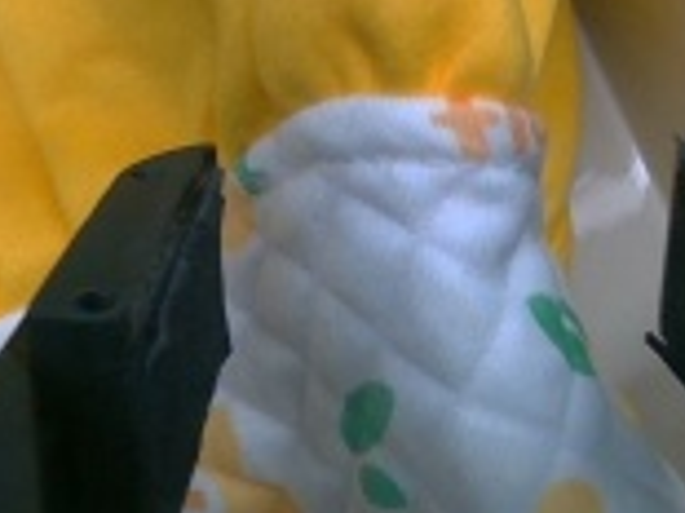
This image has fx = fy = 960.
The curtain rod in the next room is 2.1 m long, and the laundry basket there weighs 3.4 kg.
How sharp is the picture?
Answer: Soft and somewhat blurry
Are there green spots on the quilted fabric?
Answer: Yes, there are.
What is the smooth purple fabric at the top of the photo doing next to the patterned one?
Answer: The fabric at the top is yellow, not purple, and it lies against the patterned one.
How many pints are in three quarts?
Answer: Six pints
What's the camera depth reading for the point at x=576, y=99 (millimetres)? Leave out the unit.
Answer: 158
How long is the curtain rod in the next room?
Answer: The curtain rod is 2.1 m long.
